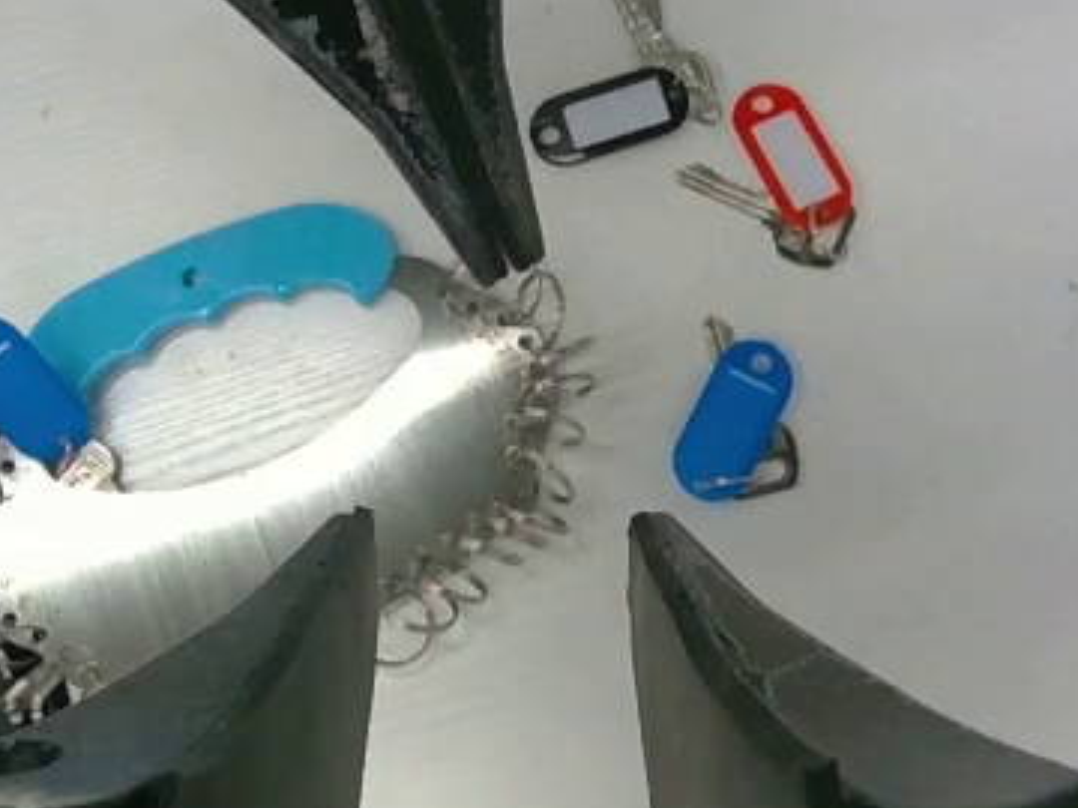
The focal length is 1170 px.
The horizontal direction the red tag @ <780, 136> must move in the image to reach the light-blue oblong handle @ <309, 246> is left.
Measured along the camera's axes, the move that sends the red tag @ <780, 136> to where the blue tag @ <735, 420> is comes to 0.017 m left, 0.083 m down and 0.021 m back.
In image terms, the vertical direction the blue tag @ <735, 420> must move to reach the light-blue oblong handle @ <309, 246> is up.
